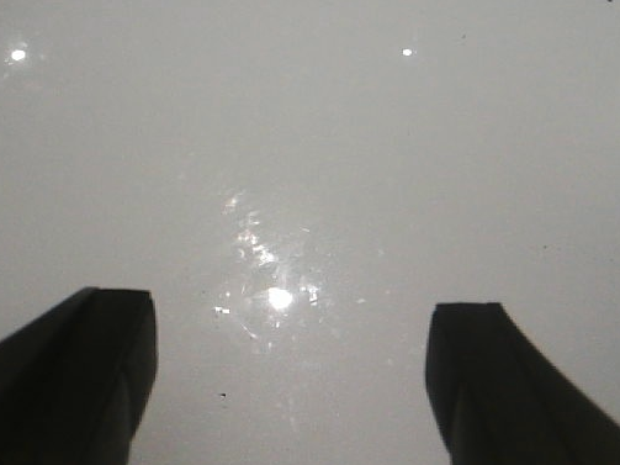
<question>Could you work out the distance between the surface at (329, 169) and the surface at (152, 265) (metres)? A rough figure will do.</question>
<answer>0.15 meters</answer>
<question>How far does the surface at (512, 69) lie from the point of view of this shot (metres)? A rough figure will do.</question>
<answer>0.54 meters</answer>
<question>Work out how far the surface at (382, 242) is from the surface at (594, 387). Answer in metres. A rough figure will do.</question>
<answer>0.15 meters</answer>
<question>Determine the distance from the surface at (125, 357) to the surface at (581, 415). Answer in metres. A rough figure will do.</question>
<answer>0.07 meters</answer>
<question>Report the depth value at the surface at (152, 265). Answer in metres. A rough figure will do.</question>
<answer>0.41 meters</answer>
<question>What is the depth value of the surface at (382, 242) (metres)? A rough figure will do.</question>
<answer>0.42 meters</answer>
